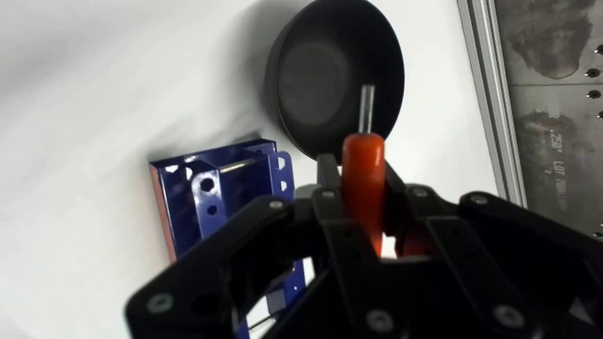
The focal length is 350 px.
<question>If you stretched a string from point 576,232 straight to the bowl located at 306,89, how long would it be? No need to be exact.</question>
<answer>11 in.</answer>
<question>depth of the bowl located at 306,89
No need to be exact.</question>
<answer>14 in.</answer>
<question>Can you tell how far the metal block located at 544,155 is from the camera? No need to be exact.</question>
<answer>24 in.</answer>
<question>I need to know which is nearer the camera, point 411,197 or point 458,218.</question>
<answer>Point 458,218.</answer>
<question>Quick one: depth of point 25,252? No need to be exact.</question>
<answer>10 in.</answer>
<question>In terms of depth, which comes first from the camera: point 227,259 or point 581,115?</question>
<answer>Point 227,259.</answer>
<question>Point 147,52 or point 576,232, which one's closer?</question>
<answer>Point 576,232.</answer>
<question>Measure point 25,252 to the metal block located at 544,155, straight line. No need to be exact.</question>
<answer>28 in.</answer>
